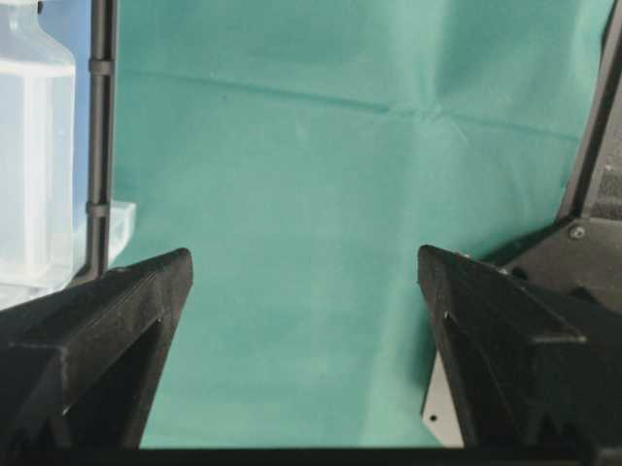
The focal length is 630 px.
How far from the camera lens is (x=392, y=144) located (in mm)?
360

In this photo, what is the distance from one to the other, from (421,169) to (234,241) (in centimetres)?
11.9

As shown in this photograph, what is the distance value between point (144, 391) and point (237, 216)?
0.824 feet

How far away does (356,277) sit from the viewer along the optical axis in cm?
39.0

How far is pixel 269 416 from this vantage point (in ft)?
1.403

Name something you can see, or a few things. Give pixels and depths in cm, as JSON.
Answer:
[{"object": "case", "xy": [35, 146], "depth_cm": 18.4}]

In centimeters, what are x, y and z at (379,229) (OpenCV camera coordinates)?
(4.3, -0.7, 37.8)

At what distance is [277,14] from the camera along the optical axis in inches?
13.18

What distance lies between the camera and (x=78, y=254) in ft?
0.849

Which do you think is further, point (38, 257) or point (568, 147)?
point (568, 147)

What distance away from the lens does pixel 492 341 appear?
0.370 feet

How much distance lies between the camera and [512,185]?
0.367 meters

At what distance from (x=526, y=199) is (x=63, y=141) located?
270 millimetres

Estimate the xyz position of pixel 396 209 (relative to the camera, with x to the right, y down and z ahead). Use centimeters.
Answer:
(5.3, -1.9, 37.4)

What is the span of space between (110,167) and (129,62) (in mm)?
120

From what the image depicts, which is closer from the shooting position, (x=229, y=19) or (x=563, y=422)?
(x=563, y=422)

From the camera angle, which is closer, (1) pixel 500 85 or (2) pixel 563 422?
(2) pixel 563 422

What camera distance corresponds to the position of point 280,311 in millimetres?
399
